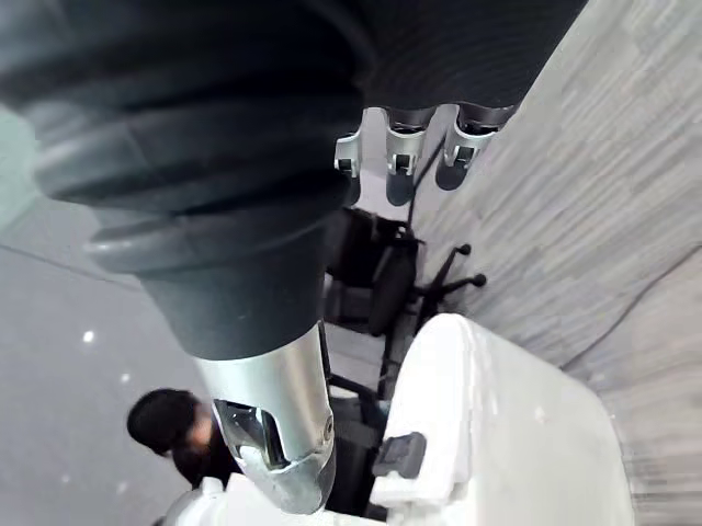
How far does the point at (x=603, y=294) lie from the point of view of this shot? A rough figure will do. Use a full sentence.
The point at (x=603, y=294) has a depth from the camera of 91 centimeters.
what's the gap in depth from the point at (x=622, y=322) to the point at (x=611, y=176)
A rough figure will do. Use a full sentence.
How much farther the point at (x=611, y=176) is than the point at (x=622, y=322) from the camera: 18 centimeters.
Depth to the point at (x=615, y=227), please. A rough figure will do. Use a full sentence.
In camera coordinates, the point at (x=615, y=227) has a depth of 93 centimeters.
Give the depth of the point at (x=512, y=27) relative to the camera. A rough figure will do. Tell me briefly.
The point at (x=512, y=27) sits 6 centimeters from the camera.
